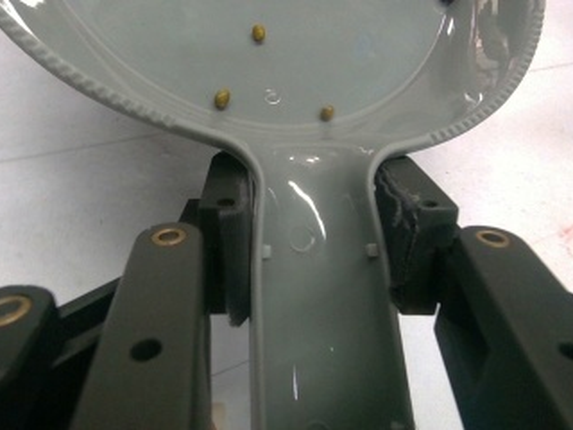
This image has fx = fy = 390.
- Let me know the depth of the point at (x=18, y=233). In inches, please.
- Its depth is about 5.0 inches.
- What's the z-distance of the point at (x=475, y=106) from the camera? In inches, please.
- The camera is 4.1 inches from the point at (x=475, y=106).
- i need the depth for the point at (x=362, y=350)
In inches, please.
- Depth: 3.1 inches.
